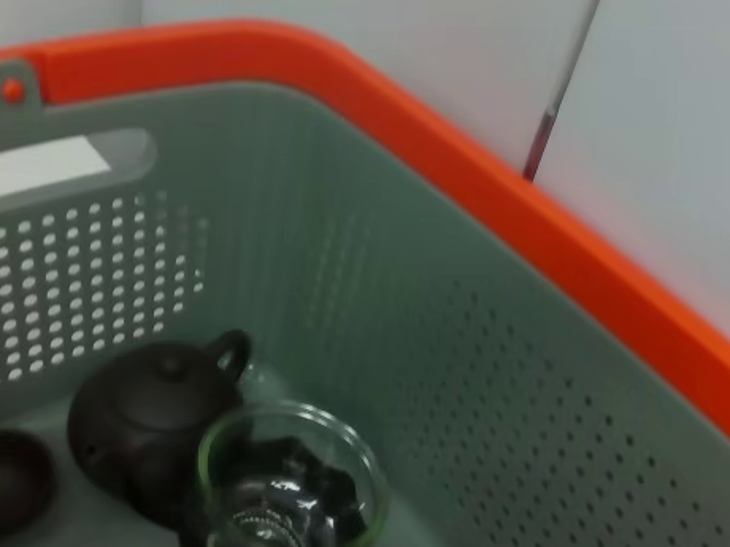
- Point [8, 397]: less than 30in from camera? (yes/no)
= yes
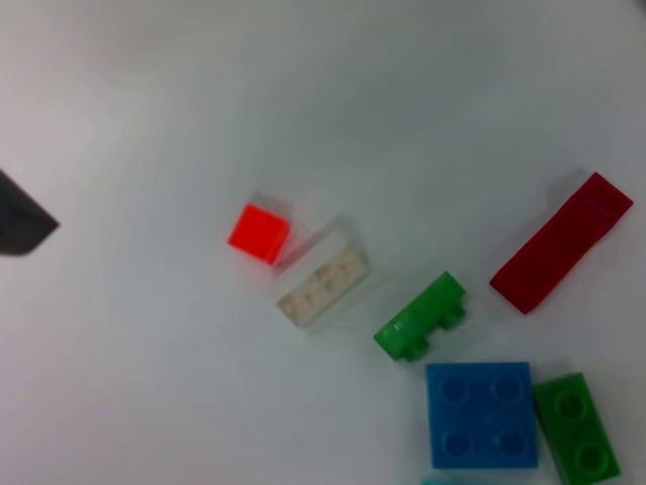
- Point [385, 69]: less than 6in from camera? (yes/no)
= no
